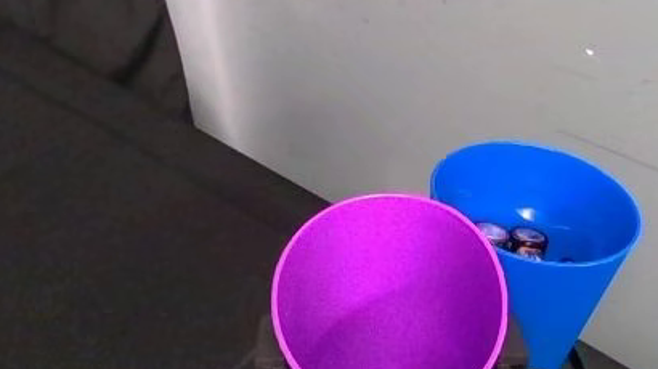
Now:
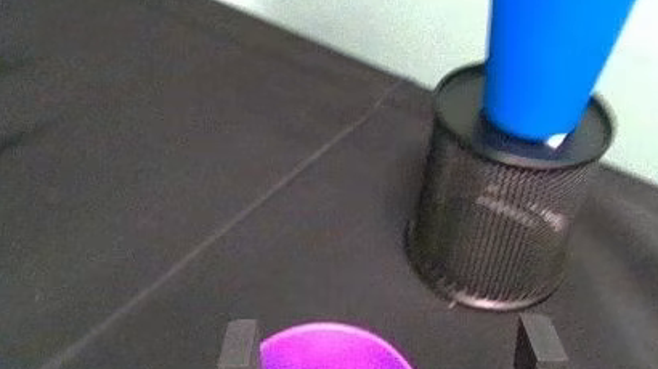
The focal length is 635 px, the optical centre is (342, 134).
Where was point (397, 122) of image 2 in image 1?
hidden
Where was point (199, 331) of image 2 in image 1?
out of view
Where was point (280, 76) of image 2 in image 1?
[235, 228]
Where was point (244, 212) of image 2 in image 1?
out of view
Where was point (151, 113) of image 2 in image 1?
[83, 285]
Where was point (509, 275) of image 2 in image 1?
out of view
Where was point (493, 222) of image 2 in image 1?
out of view
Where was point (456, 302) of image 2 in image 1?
out of view
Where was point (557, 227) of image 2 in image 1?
out of view
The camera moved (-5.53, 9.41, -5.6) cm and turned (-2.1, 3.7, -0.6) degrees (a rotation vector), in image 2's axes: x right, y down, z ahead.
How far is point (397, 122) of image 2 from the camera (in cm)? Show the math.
Same point in image 1: hidden, so can't triangulate
Depth by eye ~ 45.1 cm
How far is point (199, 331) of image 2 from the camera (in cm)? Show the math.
Same point in image 1: out of view, so can't triangulate
Depth by eye ~ 30.3 cm
